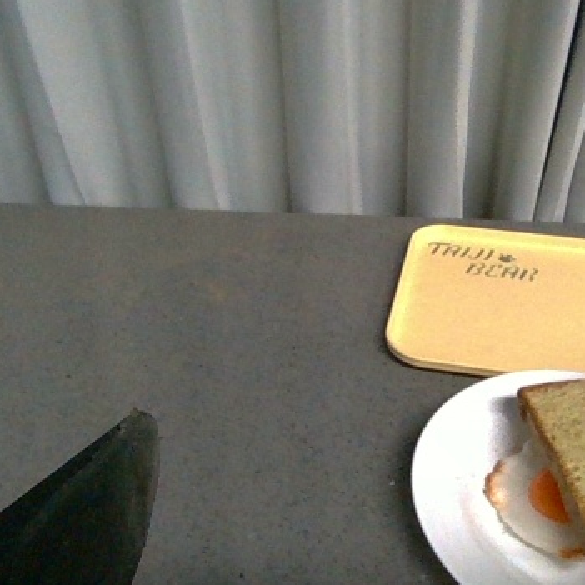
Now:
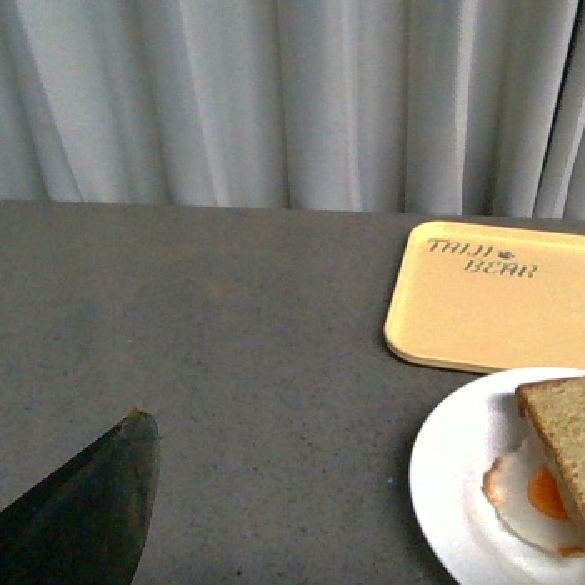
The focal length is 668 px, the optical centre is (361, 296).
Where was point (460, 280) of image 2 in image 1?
[462, 283]
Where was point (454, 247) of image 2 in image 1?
[455, 250]
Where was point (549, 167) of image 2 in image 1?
[549, 170]
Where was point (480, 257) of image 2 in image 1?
[481, 260]
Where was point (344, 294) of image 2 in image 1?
[345, 297]
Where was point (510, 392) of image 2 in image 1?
[512, 395]
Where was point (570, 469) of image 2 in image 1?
[572, 472]
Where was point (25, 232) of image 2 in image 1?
[27, 236]
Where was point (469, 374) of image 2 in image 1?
[470, 377]
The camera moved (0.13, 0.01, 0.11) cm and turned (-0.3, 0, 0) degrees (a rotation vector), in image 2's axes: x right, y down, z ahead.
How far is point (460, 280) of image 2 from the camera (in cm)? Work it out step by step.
In image 1: (462, 283)
Lens distortion: small
Corrected for the turn = (462, 283) rotated by (0.3, 0, 0) degrees = (462, 280)
Shift in x = 462 - 460 = 2 px, too small to triangulate
Estimated depth ~ 61.6 cm
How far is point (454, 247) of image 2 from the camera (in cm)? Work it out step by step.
In image 1: (455, 250)
Lens distortion: small
Corrected for the turn = (455, 250) rotated by (0.3, 0, 0) degrees = (455, 246)
Shift in x = 455 - 454 = 1 px, too small to triangulate
Estimated depth ~ 67.3 cm
